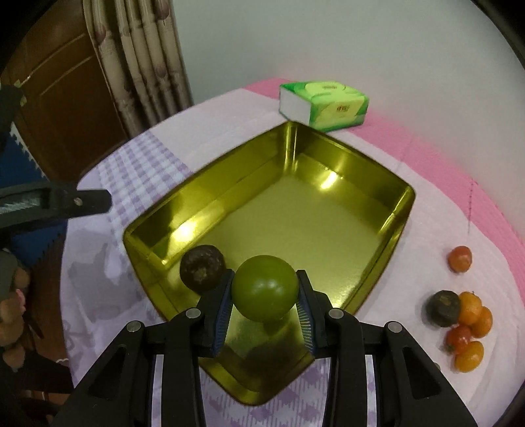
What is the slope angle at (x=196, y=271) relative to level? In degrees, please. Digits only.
25

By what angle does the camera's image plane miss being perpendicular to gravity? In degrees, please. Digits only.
36

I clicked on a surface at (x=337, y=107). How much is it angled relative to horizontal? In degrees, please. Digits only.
87

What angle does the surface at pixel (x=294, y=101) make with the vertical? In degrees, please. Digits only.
3

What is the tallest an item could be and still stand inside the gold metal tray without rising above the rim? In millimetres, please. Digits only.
43

